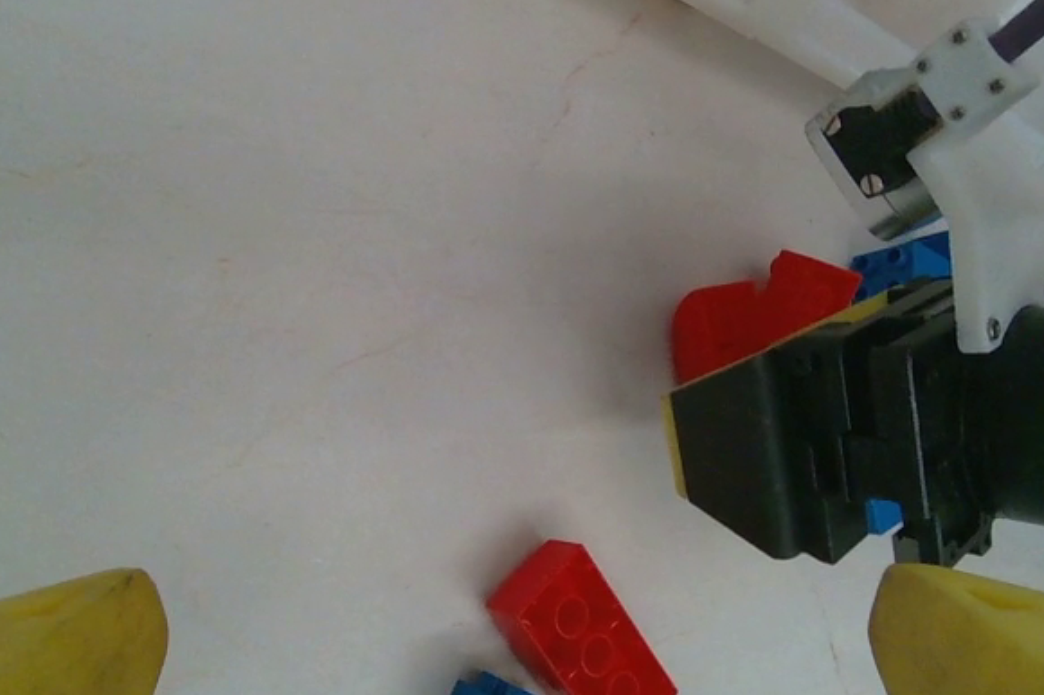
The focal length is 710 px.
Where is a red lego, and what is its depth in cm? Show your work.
Position in the image: (557, 611)
Opposite edges: (543, 682), (631, 623)
Apparent span = √((631 − 543)² + (682 − 623)²) = 106 px
Actual span ≈ 3.4 cm
Depth = focal length × actual span ÷ apparent span = 710 × 3.4 ÷ 106 = 22.8 cm
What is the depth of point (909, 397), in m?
0.16
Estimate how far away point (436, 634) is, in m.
0.22
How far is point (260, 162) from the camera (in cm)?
20.9
